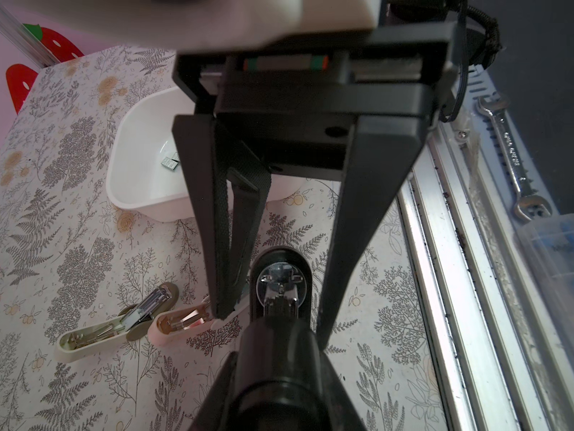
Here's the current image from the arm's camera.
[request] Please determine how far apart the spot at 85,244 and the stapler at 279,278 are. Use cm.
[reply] 35.7 cm
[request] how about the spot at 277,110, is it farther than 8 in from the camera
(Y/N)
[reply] N
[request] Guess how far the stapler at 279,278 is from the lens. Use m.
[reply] 0.117 m
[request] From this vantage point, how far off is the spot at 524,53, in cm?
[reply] 31.3 cm
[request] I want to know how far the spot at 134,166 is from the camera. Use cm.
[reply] 31.8 cm
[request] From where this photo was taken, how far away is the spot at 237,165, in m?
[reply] 0.108 m
